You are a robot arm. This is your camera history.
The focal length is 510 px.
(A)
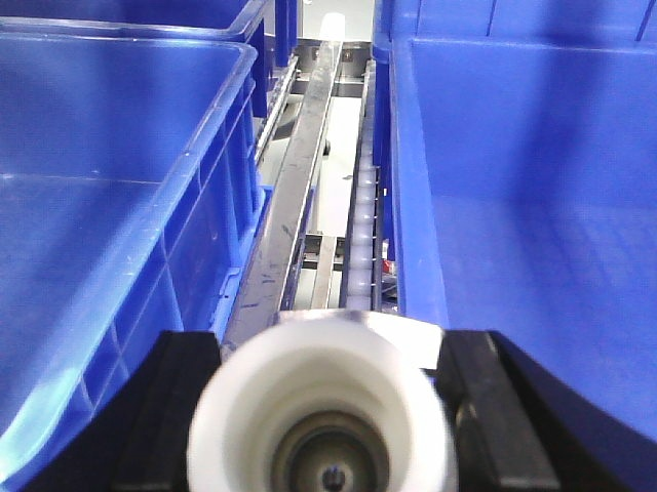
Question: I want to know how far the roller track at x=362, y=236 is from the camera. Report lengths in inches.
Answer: Approximately 20.7 inches

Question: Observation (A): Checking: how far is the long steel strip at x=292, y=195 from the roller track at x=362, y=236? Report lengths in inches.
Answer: Approximately 3.5 inches

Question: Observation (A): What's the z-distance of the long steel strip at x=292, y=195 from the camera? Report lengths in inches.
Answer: Approximately 21.3 inches

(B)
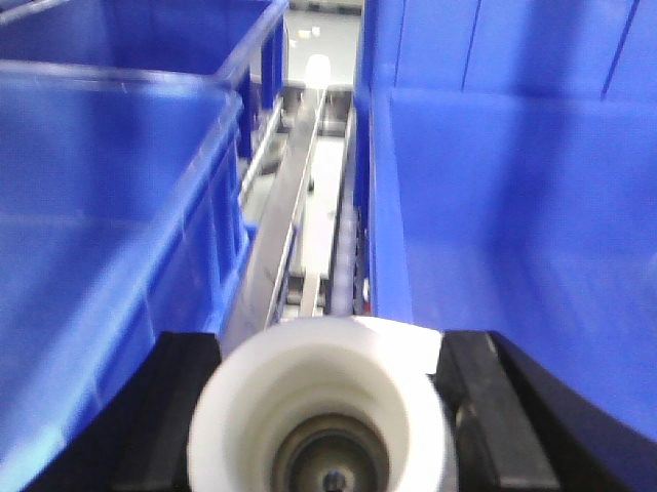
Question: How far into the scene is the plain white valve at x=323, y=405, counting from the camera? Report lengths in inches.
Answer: Approximately 4.1 inches

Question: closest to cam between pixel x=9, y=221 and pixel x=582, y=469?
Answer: Pixel x=582, y=469

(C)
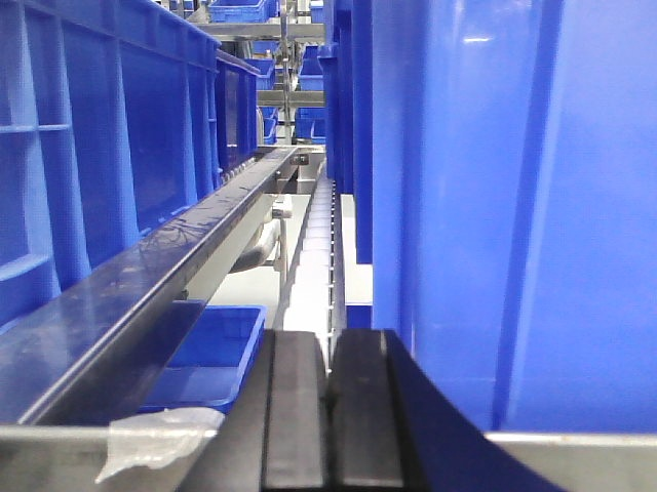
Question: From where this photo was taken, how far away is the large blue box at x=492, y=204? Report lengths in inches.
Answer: Approximately 6.6 inches

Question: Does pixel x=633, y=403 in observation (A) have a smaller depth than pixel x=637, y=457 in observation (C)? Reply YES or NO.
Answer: NO

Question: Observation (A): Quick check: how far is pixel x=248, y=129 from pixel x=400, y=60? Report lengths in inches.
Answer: Approximately 5.7 inches

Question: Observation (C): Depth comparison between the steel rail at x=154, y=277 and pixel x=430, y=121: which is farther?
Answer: The steel rail at x=154, y=277

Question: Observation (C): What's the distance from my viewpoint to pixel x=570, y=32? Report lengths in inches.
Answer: Approximately 5.7 inches

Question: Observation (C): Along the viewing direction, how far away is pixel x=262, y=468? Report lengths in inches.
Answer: Approximately 2.7 inches

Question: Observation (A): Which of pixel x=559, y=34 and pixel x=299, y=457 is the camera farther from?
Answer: Pixel x=559, y=34

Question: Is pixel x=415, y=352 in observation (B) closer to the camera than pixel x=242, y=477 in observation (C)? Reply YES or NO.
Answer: NO

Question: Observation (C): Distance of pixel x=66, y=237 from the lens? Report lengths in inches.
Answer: Approximately 9.6 inches

